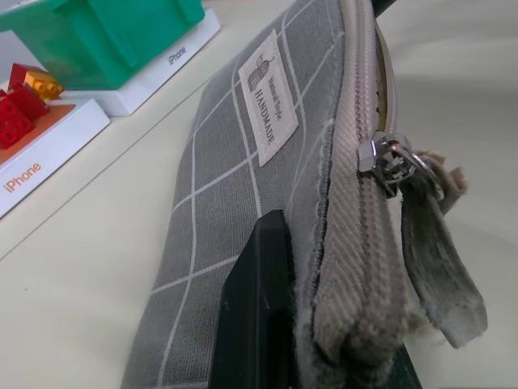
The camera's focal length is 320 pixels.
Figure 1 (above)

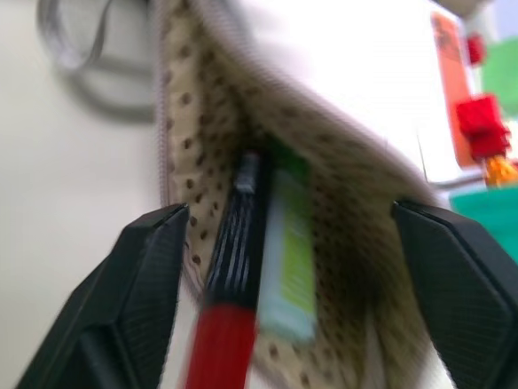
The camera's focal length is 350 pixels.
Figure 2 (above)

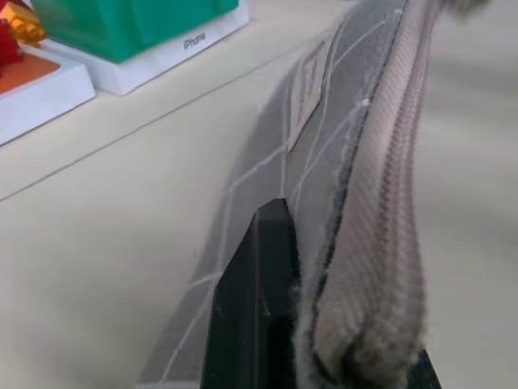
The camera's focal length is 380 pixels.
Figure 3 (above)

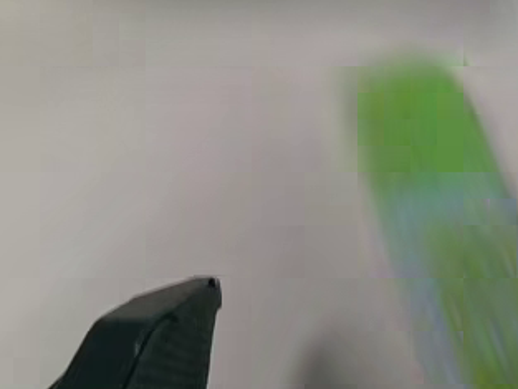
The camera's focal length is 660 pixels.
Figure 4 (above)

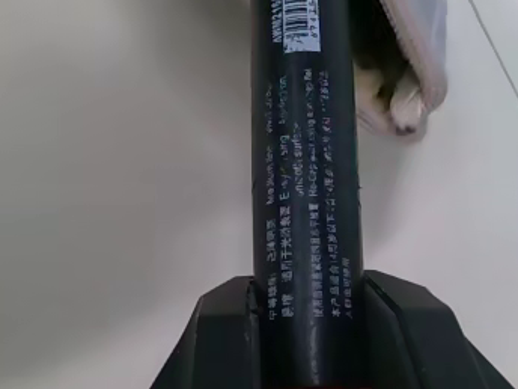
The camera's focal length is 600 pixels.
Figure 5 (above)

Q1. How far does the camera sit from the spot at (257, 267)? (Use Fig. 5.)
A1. It's 9.3cm away.

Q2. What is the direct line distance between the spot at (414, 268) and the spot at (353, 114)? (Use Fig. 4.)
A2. Roughly 4.2cm in a straight line.

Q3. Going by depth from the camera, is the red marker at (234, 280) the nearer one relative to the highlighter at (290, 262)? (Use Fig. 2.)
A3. Yep.

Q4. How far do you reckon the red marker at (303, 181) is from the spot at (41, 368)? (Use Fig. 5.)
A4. Just about 7.1cm.

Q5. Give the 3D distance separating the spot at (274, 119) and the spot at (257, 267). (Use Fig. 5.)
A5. Looks like 2.4cm.

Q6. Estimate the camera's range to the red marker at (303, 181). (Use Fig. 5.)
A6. Approximately 9.3cm.

